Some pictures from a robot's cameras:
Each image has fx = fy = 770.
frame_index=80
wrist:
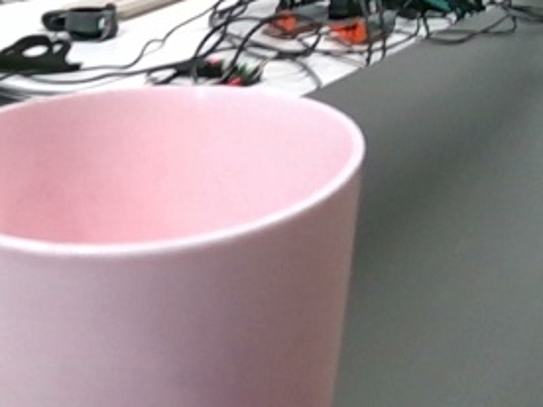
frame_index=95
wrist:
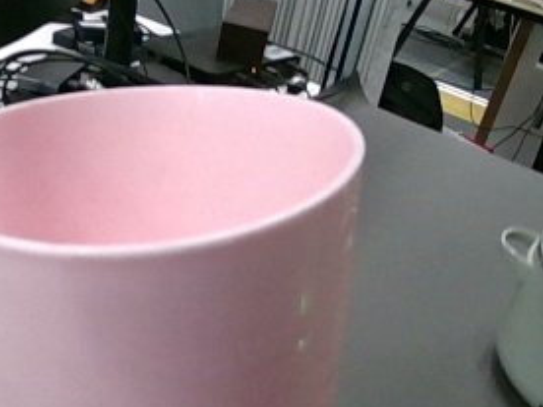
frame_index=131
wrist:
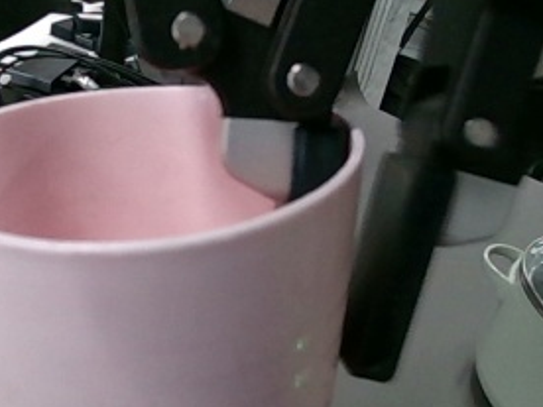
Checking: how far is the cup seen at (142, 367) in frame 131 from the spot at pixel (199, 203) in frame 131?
About 0.060m

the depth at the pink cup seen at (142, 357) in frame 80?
About 0.094m

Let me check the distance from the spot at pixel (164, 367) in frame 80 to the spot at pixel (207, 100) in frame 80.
About 0.067m

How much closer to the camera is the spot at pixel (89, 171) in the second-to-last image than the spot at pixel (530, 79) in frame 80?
0.719m

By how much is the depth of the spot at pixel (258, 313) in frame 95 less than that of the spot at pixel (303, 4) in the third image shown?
0.027m

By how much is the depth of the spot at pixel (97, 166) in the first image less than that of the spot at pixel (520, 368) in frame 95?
0.594m

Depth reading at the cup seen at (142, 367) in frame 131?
About 0.091m

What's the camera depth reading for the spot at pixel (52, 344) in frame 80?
About 0.094m

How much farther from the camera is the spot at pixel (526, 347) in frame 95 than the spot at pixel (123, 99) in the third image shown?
0.594m

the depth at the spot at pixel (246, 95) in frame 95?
About 0.143m

